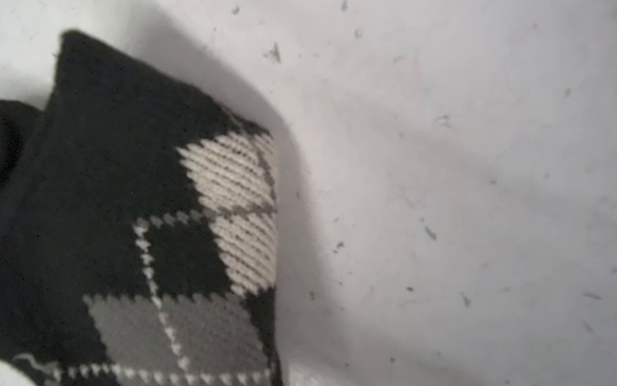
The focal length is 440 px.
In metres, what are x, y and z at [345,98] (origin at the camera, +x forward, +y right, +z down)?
(0.099, 0.007, -0.019)

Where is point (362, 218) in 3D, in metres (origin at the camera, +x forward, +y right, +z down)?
(0.104, 0.011, 0.006)

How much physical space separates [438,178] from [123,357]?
0.251 feet

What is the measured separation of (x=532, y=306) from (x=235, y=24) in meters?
0.086

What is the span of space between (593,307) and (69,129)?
0.377 ft

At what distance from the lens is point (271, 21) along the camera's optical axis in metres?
0.098

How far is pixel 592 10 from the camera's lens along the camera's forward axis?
3.70 inches

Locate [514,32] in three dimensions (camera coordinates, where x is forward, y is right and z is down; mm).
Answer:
(95, 38, -29)

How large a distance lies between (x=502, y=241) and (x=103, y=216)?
0.085 m

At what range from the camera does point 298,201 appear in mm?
105

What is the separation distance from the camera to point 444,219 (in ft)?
0.336

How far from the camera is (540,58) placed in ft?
0.314

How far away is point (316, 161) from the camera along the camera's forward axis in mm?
102

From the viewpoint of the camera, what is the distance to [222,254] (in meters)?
0.089

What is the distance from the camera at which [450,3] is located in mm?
95

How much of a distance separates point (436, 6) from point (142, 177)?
0.221 feet

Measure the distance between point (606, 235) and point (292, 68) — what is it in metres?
0.071

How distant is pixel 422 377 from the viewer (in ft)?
0.360
